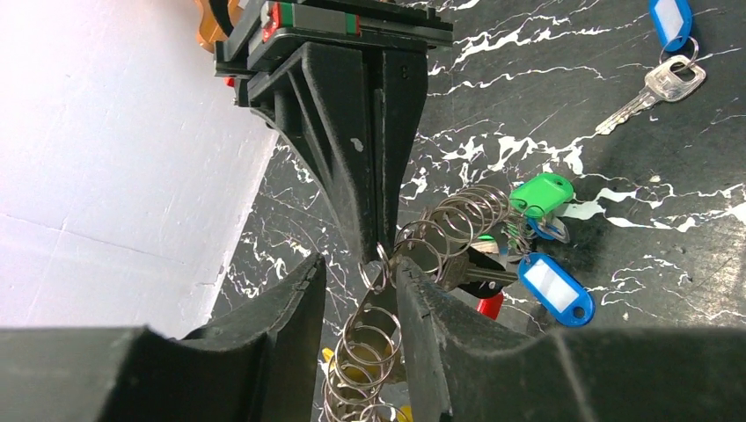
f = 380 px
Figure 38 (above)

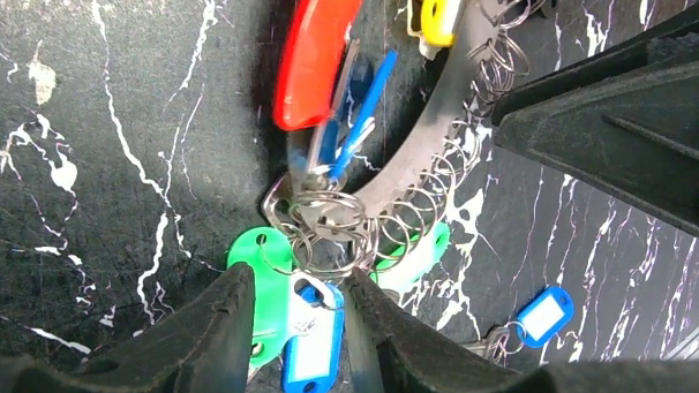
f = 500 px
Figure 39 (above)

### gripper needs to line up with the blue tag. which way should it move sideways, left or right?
right

